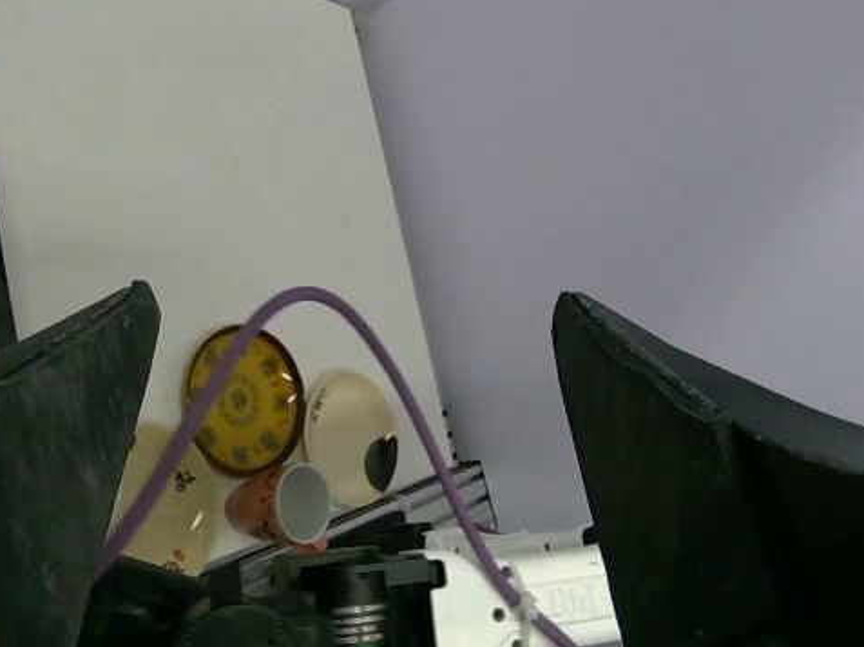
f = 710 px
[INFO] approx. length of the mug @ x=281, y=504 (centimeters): 10
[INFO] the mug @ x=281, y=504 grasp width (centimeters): 6
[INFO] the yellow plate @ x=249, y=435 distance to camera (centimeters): 72
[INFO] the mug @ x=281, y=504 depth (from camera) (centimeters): 64
